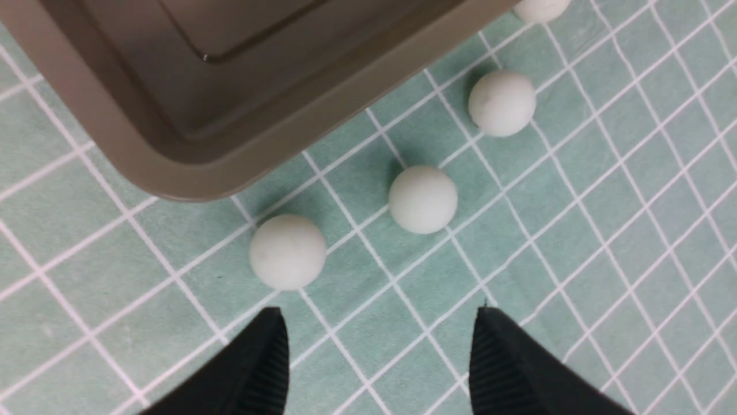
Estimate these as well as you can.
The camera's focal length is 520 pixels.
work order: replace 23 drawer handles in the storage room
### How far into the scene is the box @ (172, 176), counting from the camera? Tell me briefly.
Close to 19.2 cm.

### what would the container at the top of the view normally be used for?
holding or carrying things

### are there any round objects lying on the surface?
yes, there are

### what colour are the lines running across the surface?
the lines are white.

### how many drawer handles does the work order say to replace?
it says to replace 23 drawer handles.

